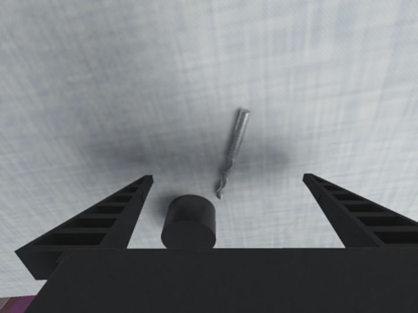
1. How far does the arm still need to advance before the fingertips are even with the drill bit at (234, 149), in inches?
0.3 in
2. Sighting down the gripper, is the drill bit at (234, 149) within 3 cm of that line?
Yep
